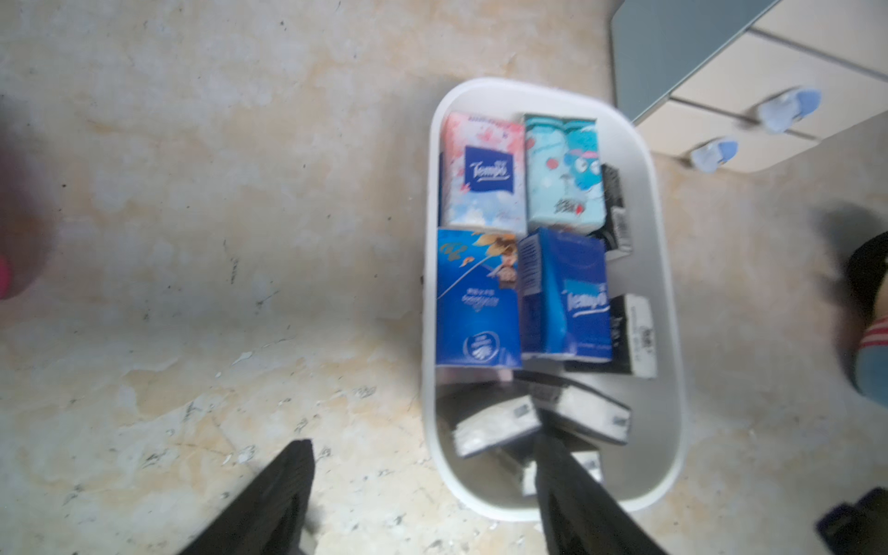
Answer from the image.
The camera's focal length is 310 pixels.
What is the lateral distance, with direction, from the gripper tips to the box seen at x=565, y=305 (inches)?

3 to the right

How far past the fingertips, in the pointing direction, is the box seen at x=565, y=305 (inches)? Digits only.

4

